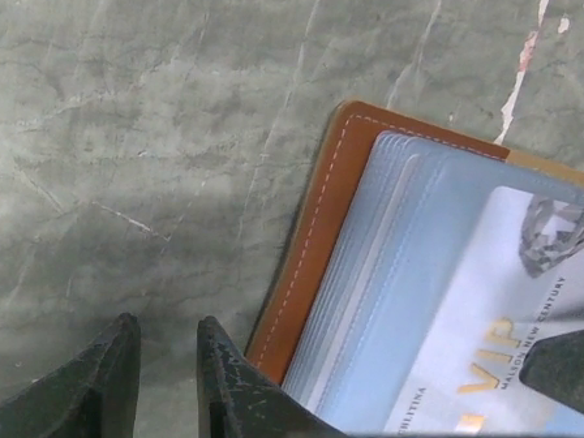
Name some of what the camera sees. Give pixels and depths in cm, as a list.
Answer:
- grey VIP card (525, 295): 16.8 cm

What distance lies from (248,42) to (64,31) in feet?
0.140

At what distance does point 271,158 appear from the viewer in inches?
5.84

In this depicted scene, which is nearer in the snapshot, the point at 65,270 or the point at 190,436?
the point at 65,270

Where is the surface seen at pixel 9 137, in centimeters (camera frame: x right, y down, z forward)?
(-6.4, -1.9, 11.9)

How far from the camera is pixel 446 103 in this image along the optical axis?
0.544ft

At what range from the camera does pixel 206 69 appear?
13.4cm

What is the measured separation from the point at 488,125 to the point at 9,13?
0.130 meters

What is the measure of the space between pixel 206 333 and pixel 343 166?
0.059 m

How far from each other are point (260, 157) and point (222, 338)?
0.165ft

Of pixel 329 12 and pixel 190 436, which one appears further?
pixel 190 436

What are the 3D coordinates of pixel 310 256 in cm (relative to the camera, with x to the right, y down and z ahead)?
(0.4, 1.0, 15.7)

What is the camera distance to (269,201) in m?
0.152

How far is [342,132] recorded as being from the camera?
15.2 cm

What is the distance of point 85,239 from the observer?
5.25 inches

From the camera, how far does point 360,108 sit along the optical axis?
0.504 ft

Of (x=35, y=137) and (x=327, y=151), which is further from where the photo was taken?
(x=327, y=151)

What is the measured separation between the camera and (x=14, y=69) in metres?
0.116
